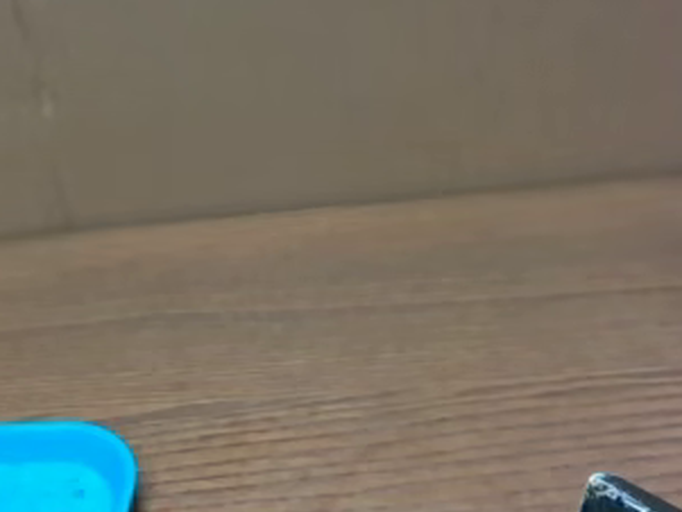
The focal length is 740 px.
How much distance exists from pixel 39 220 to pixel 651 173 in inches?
20.55

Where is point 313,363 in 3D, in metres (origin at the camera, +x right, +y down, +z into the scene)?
(-0.017, 0.063, 0.435)

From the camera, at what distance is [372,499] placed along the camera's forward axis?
34.1cm

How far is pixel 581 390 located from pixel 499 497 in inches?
3.63

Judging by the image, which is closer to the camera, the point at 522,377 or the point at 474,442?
the point at 474,442

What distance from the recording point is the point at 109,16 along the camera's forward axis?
543 mm

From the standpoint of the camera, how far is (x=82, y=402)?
411 millimetres

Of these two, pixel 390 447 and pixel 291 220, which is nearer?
pixel 390 447

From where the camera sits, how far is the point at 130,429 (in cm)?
38.7

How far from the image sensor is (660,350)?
436 mm

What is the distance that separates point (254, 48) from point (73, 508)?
371mm

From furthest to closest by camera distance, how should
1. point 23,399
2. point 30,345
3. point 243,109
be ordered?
point 243,109
point 30,345
point 23,399

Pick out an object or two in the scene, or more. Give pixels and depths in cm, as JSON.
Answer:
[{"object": "cardboard wall", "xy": [225, 19], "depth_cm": 55.4}]

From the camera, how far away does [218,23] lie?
55.6cm

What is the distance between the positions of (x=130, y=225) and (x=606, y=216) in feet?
1.256

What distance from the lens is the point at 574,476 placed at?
353 mm

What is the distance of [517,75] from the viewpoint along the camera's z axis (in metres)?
0.601

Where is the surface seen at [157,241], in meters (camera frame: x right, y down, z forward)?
(-0.154, -0.012, 0.598)
